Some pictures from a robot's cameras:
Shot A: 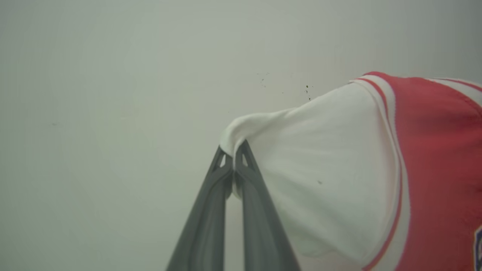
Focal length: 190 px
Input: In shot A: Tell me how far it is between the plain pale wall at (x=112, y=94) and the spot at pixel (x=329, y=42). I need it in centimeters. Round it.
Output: approximately 46 cm
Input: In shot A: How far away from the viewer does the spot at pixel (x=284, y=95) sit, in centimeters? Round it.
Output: approximately 37 cm
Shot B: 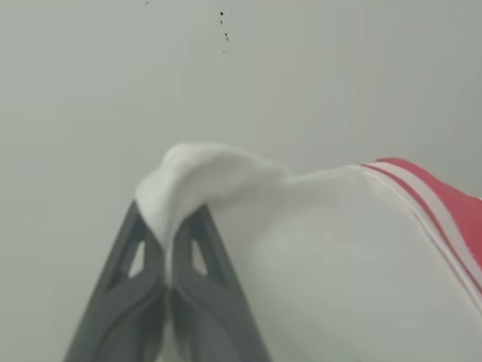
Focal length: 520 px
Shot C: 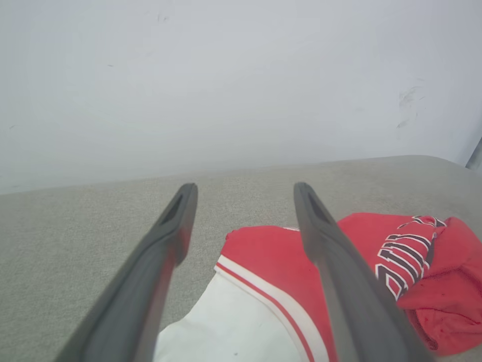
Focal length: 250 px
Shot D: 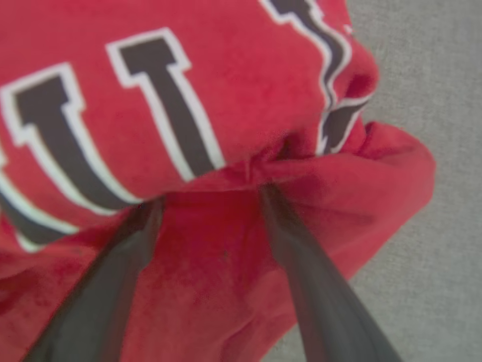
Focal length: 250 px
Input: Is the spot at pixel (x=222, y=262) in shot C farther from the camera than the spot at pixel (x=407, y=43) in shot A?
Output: no
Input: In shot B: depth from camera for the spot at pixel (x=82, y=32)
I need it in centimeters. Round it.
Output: approximately 58 cm
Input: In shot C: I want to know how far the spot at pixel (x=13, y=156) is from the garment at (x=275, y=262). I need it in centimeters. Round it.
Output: approximately 61 cm
